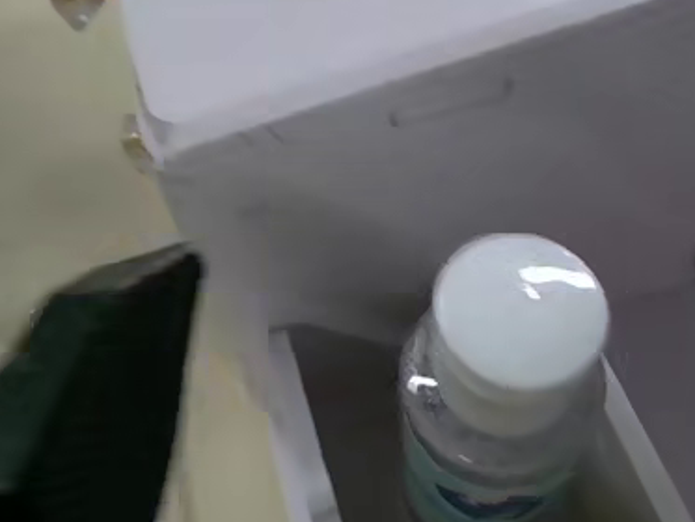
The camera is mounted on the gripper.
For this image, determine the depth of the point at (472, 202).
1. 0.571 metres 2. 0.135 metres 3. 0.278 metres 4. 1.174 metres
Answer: 2
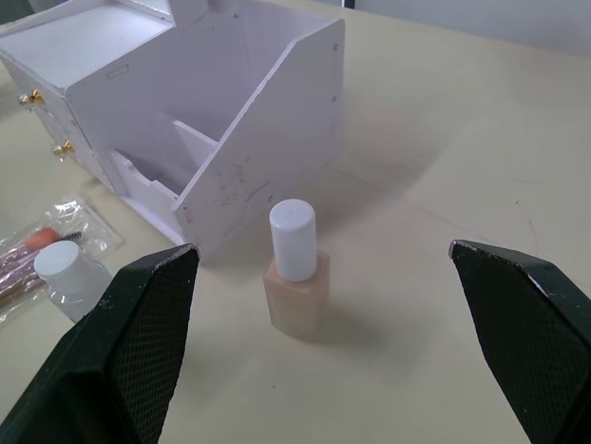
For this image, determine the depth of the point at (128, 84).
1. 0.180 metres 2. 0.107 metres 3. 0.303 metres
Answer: 3
